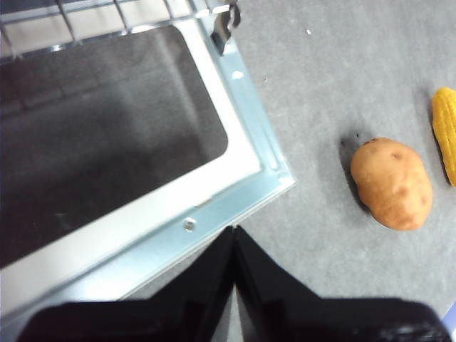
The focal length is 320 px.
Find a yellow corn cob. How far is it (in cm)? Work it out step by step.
Pixel: (445, 131)
Opposite edges: (443, 87), (443, 167)
Size in pixels = 167 − 87 = 80 px
Real size ≈ 10.1 cm
Depth = focal length × real size / size in pixels = 320 × 10.1 / 80 = 40.4 cm
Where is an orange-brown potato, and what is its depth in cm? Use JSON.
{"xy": [392, 184], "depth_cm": 28.9}
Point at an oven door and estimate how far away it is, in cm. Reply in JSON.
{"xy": [214, 206], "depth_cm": 19.9}
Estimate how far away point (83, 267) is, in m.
0.160
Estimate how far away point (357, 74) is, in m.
0.345
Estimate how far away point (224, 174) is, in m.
0.205
